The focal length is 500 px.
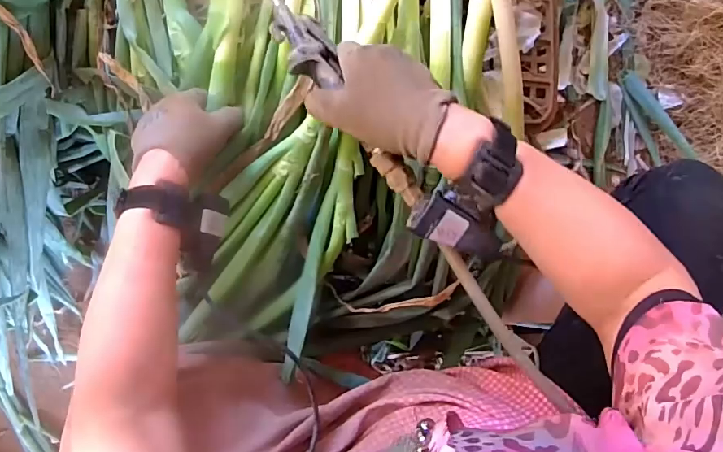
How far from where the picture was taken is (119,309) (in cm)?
31.2

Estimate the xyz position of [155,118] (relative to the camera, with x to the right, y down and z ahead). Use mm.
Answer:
(-185, -96, 418)

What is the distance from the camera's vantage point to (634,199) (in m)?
0.456

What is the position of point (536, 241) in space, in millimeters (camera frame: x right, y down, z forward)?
(129, 14, 351)

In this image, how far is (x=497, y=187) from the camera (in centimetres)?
34.0

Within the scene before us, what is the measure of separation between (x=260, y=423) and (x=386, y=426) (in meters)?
0.121

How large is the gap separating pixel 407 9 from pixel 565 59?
432mm

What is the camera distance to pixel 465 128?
34.5 cm

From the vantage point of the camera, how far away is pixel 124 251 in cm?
34.4

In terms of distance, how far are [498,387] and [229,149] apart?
1.223 feet

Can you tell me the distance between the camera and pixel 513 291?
73.3 cm

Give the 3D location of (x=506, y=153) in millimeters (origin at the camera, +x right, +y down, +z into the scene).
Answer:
(102, -47, 336)

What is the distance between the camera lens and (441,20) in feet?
1.607

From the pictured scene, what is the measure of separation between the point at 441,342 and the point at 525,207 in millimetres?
534

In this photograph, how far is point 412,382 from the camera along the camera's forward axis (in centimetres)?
52.7

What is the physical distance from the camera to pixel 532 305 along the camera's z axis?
2.514 ft
